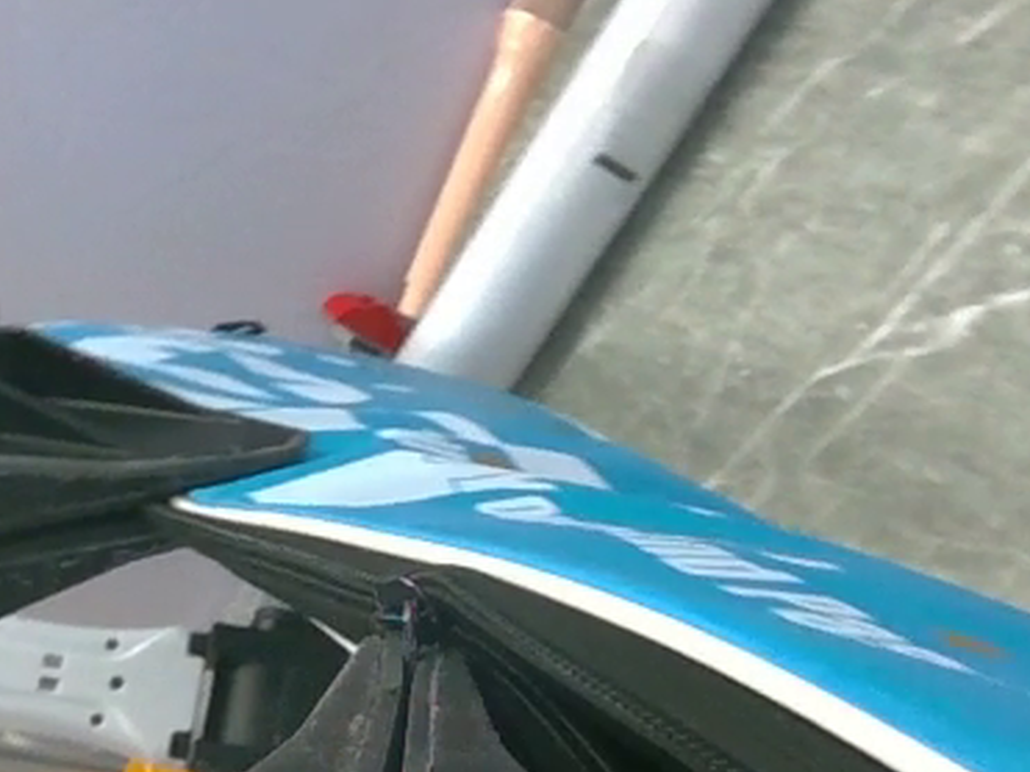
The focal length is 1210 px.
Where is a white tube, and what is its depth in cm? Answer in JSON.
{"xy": [548, 209], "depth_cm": 62.2}
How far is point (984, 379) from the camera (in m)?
0.448
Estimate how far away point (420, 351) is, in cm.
66.4
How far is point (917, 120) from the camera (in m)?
0.508
